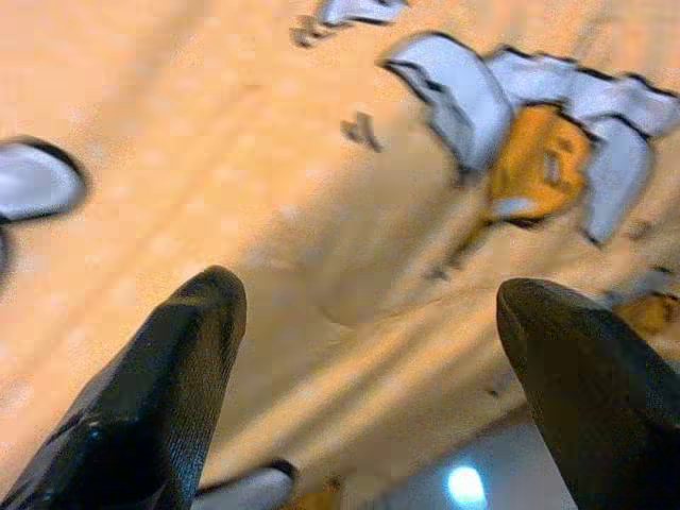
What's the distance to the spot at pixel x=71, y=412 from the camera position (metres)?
0.060 metres.
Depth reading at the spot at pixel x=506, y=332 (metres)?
0.100 metres.
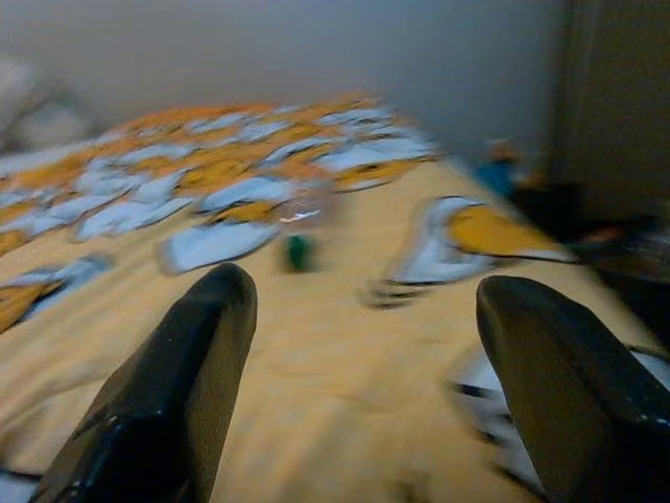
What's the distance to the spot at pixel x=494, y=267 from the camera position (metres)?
0.342 metres.
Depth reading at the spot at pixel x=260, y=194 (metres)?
0.546 metres.
